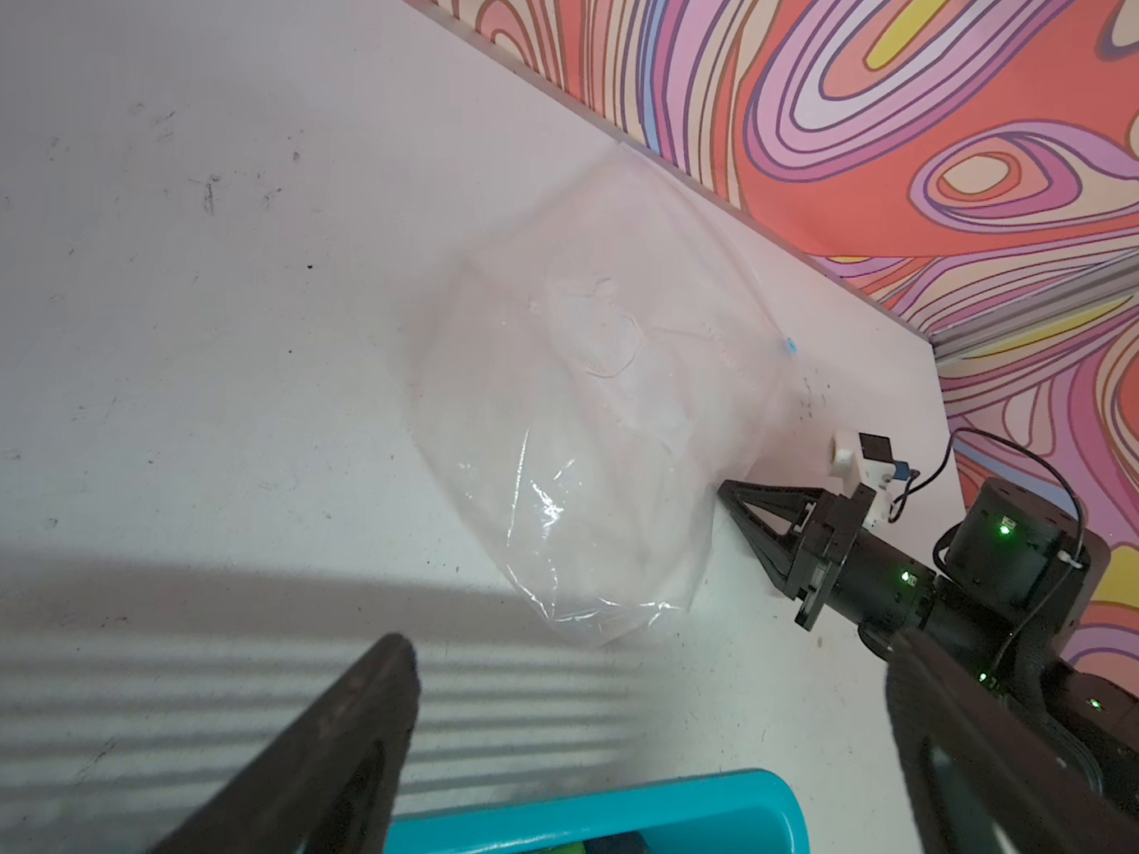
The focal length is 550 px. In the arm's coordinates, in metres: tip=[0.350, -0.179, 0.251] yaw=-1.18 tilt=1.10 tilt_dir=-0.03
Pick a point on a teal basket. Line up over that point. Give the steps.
Teal basket: pixel (737, 810)
Where the gripper would land: (325, 666)
Offset right in the image ≈ 0.166 m
Offset up in the image ≈ -0.056 m
Image right, in the arm's axes = (cos(yaw), sin(yaw)) = (cos(-1.18), sin(-1.18)) = (0.381, -0.925)
Image up, in the arm's axes = (-sin(yaw), cos(yaw)) = (0.925, 0.381)
Move = offset right × image right + offset up × image up = 0.166 × (0.381, -0.925) + (-0.056) × (0.925, 0.381) = (0.011, -0.175) m
Goal = tip + move = (0.350, -0.179) + (0.011, -0.175) = (0.361, -0.354) m
Distance to move = √(0.011² + (-0.175)²) = 0.175 m
Lined up before the move (within 0.02 m)? 0.175 ≥ 0.02, so no
